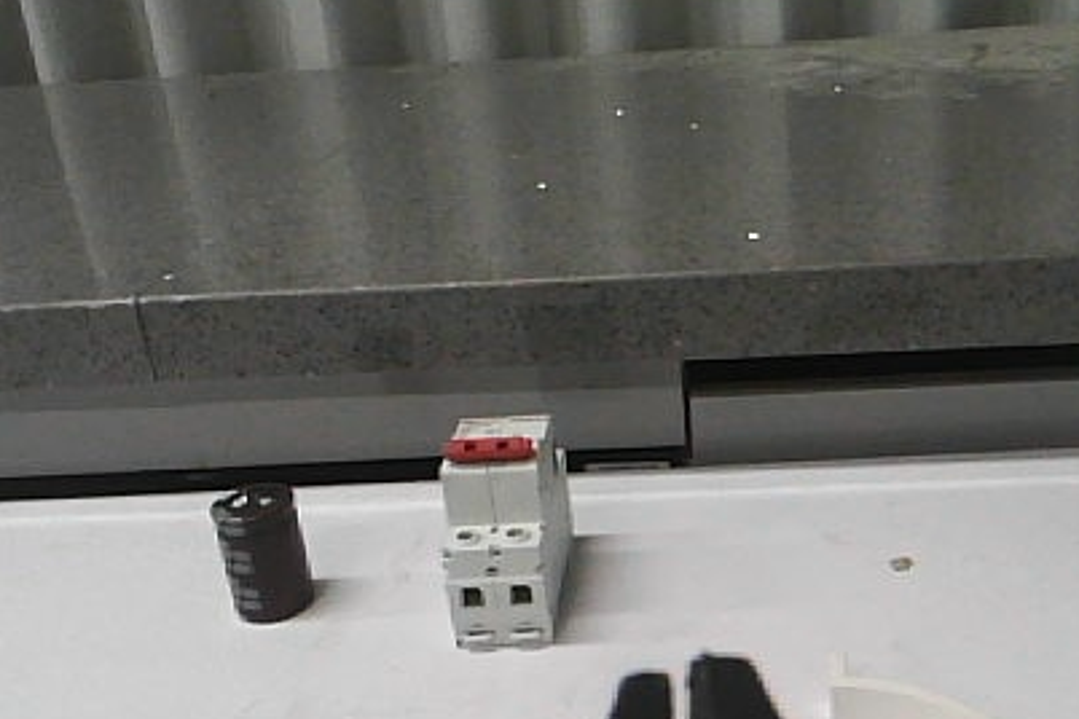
### From the image, estimate how long the small black cylinder really is. Use centimetres. Just the number.
5.2

